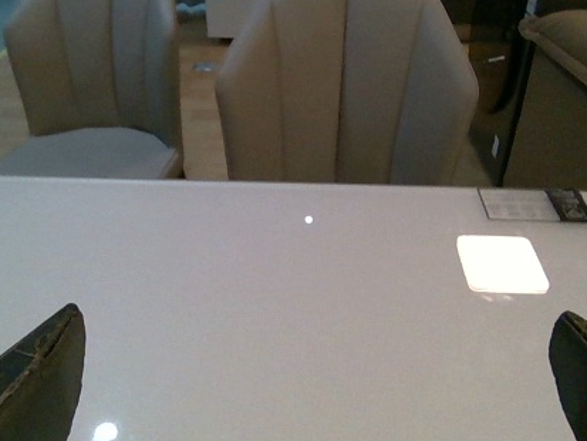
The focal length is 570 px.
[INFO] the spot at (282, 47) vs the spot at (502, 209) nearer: spot at (502, 209)
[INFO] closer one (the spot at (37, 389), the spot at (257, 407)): spot at (37, 389)
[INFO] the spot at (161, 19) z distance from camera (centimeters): 113.0
